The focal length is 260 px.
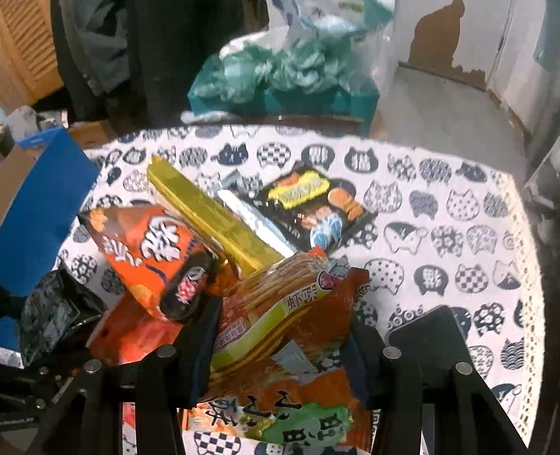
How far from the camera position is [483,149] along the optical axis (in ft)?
2.62

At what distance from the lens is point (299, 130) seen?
0.990 ft

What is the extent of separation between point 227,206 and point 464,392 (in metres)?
0.24

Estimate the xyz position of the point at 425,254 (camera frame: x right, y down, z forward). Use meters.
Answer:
(0.151, 0.026, 0.233)

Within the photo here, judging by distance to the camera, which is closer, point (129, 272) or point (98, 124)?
point (129, 272)

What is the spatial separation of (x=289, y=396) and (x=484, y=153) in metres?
1.15

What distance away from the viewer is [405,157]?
0.897 feet

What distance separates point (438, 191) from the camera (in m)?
0.26

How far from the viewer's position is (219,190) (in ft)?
0.94

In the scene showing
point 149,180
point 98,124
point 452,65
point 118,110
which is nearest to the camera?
point 149,180

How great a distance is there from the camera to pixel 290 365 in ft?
0.31

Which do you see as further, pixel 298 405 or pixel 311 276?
pixel 298 405

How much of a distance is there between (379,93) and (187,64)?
1.176 ft

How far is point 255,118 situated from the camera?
439 mm

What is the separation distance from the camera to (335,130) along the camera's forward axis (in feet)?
1.48

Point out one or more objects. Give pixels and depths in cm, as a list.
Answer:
- black packet (314, 207): 22.5 cm
- dark phone-like slab (430, 332): 18.8 cm
- orange shrimp-stick packet (289, 303): 9.1 cm

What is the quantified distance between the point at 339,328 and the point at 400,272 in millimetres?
165

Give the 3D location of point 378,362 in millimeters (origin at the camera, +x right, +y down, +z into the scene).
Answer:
(33, 44, 72)
